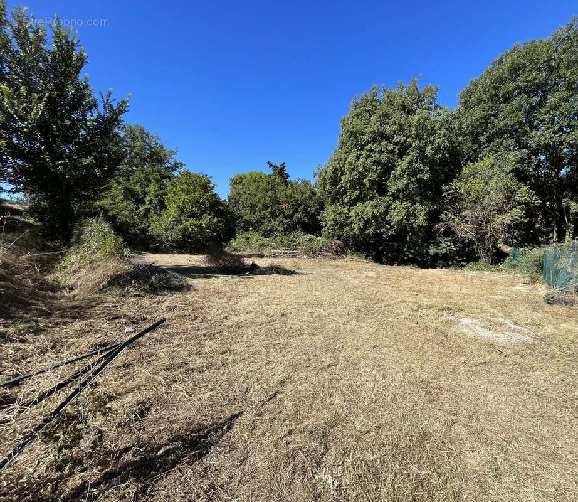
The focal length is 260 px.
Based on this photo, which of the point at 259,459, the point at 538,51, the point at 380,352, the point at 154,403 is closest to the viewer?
the point at 259,459

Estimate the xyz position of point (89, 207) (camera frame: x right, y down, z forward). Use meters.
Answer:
(-6.23, -1.36, 8.09)

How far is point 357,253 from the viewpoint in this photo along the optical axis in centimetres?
1488

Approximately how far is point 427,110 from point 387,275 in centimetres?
915

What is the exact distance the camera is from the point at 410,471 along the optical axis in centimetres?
173

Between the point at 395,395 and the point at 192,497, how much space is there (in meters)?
1.89

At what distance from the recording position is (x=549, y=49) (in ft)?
39.2

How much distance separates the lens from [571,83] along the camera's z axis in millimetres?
11578

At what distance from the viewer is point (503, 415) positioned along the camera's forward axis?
2279mm

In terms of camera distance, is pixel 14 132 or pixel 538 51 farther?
pixel 538 51

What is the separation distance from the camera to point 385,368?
301cm

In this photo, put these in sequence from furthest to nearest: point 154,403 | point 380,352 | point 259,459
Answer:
point 380,352, point 154,403, point 259,459

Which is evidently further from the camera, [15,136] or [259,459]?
[15,136]

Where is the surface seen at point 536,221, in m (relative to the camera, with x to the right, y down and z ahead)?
(14.20, -1.71, 14.84)

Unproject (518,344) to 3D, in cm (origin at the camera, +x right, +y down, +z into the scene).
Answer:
(333, 135, 375)

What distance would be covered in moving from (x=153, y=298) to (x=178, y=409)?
335 cm

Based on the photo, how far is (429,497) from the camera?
1573 mm

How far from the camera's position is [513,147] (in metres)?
13.2

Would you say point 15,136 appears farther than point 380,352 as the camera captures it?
Yes

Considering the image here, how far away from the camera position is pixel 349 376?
2824mm

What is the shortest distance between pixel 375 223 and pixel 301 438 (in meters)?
12.3

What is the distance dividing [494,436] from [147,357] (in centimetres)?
339

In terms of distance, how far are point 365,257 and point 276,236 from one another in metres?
5.82
